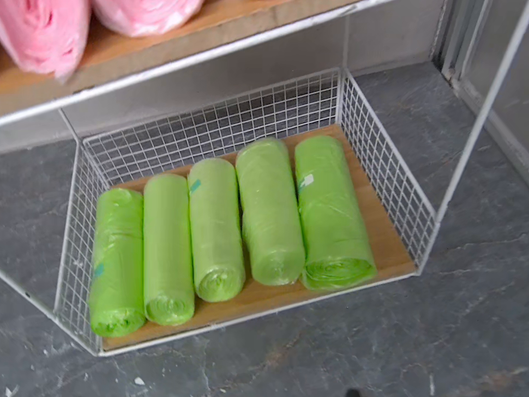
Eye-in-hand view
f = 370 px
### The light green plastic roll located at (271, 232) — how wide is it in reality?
5 cm

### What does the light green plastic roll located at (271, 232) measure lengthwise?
14 cm

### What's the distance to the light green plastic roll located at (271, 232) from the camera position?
31 cm

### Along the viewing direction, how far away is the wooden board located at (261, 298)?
33 cm

